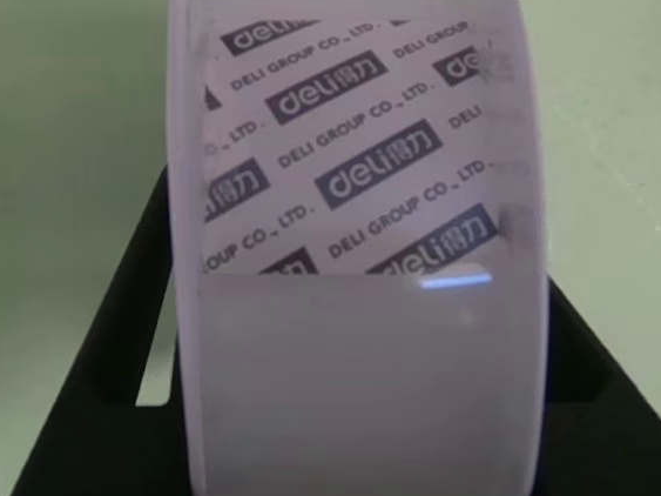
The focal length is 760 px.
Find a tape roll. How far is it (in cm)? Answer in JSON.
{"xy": [363, 263], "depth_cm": 7.5}
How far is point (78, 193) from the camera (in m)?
0.17
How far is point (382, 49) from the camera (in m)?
0.09
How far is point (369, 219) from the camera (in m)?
0.08
